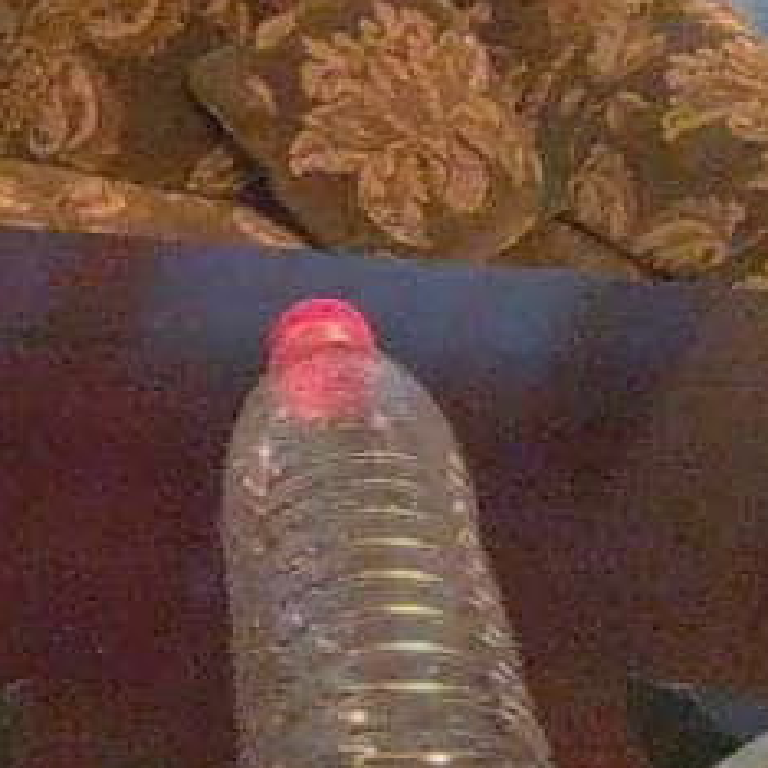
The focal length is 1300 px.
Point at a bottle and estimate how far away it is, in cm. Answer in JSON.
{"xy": [359, 605], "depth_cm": 25.9}
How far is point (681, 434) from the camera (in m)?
0.493
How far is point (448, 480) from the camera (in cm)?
30.4
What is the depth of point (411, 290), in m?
0.535
